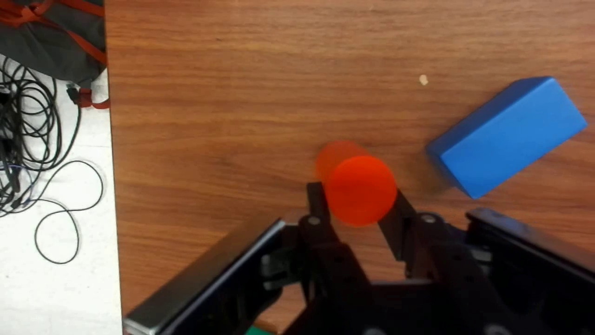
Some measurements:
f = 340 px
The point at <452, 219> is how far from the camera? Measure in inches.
approx. 7.8 inches

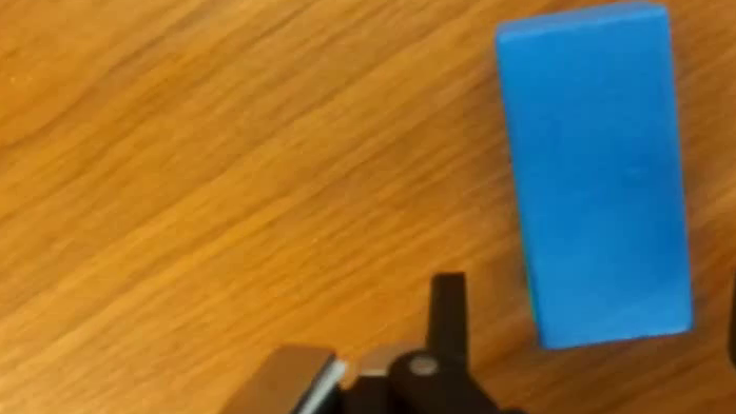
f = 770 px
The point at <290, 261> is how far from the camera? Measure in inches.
approx. 7.6 inches

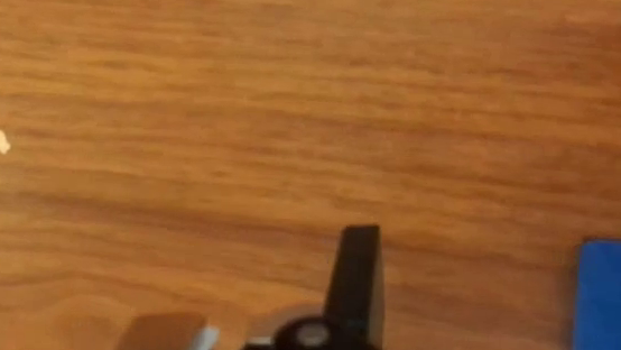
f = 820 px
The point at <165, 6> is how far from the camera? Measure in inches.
approx. 7.3 inches

